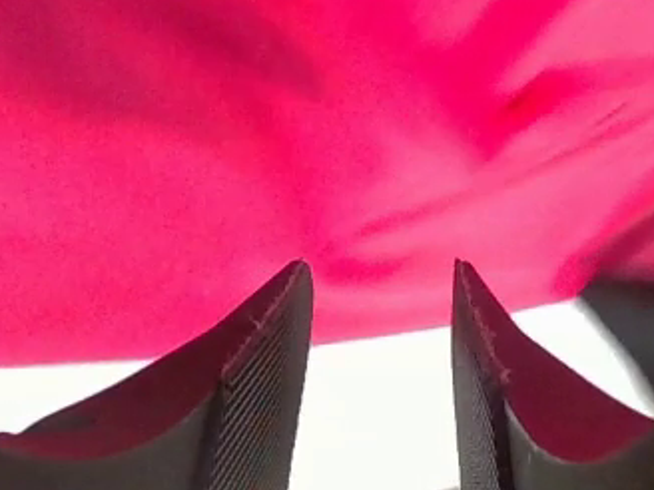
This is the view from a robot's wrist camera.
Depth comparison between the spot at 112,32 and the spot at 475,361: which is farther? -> the spot at 112,32
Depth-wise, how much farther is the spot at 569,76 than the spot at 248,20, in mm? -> 52mm
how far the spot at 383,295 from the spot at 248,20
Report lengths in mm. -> 107mm
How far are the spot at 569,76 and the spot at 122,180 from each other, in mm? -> 116mm
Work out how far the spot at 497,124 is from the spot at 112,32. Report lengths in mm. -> 102mm
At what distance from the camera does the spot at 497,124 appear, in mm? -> 199mm
